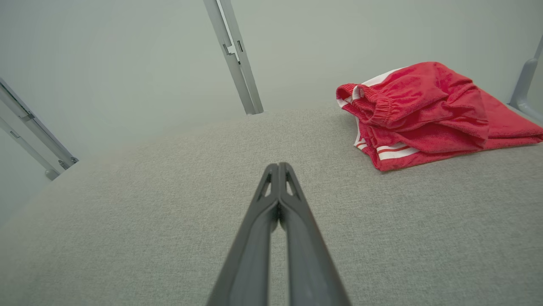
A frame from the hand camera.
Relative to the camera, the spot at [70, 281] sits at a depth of 26cm.
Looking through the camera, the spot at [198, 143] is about 45cm away.
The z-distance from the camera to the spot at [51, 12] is 66cm.
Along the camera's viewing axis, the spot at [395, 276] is 18cm out.
